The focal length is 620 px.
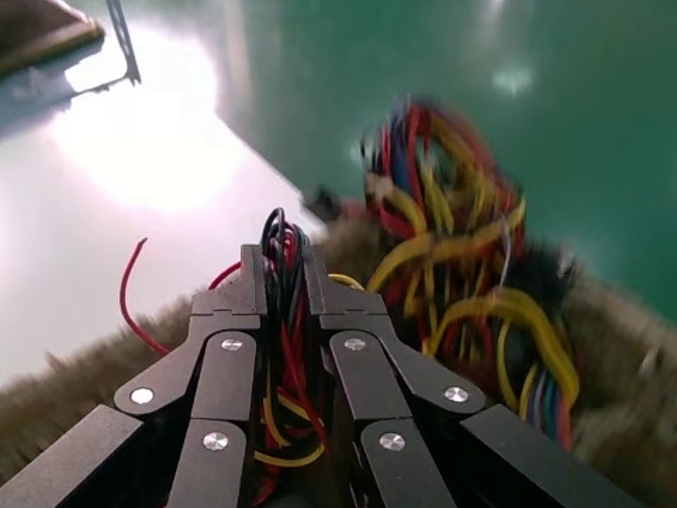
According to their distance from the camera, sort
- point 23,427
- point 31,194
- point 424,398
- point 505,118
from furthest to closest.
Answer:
point 505,118, point 31,194, point 23,427, point 424,398

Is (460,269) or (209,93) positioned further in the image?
(209,93)

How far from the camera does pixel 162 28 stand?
8.341ft

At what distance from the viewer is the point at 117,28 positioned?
146.2cm

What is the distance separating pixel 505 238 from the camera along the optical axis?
0.772ft

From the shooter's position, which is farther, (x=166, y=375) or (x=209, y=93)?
(x=209, y=93)

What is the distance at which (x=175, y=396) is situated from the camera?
0.099 meters

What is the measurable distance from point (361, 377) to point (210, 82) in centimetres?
223.4

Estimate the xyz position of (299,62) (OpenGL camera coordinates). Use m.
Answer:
(-0.151, 0.700, -2.252)

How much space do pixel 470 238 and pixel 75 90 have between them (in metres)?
1.505

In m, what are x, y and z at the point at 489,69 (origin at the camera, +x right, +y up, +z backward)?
(0.484, 0.610, -2.127)

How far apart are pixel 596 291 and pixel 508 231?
3.6cm

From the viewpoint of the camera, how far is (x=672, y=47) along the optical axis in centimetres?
214.9

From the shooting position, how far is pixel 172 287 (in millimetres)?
593

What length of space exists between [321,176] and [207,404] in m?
1.692

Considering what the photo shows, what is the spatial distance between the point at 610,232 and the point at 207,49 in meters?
1.600

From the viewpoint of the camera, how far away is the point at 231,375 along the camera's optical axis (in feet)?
0.342

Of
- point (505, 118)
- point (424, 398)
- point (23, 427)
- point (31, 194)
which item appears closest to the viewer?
point (424, 398)

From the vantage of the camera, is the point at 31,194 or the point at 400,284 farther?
the point at 31,194

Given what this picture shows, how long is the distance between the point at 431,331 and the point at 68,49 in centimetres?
159.3

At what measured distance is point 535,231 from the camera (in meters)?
1.579

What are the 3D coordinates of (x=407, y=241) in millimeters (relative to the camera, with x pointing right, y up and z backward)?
(24, 5, -235)

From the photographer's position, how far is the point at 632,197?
164.6 centimetres
